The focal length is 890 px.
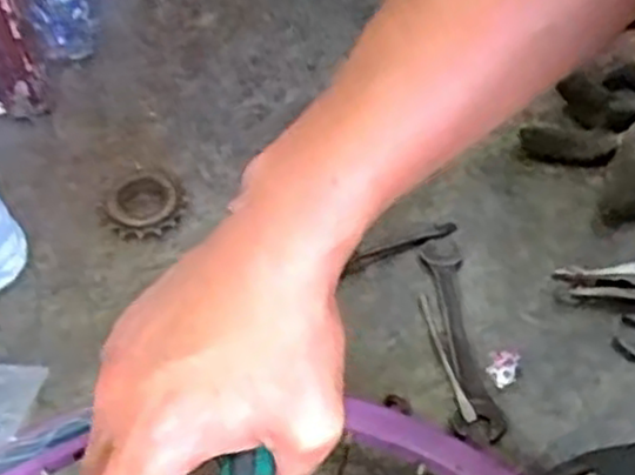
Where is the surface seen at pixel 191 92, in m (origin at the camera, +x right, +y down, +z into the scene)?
(-0.104, -0.120, 0.757)

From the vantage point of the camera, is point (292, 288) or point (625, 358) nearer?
point (292, 288)

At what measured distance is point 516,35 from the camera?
0.333 metres

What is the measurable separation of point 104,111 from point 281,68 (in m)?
0.149

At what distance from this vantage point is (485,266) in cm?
64.1

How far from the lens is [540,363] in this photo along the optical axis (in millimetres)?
583

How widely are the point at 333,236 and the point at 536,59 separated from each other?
106 millimetres

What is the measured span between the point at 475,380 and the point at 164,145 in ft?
1.033

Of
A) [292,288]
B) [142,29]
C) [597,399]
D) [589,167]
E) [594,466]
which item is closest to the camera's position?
[292,288]

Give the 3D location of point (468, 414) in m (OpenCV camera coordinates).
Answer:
(0.096, 0.112, 0.551)

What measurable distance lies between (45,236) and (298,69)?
0.252 metres

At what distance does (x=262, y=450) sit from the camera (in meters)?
0.329

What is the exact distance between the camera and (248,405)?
317mm

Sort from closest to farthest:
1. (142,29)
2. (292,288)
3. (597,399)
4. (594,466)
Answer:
(292,288) → (594,466) → (597,399) → (142,29)

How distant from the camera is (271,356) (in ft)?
1.052

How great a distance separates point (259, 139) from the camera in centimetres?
71.4

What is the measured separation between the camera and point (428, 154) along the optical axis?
345 millimetres

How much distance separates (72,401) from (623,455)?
0.344 m

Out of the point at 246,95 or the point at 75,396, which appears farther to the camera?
the point at 246,95

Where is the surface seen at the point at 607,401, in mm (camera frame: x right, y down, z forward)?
(191, 108, 568)

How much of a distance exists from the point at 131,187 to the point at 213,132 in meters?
0.086

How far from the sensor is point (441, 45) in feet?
1.101

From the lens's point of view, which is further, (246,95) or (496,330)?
(246,95)
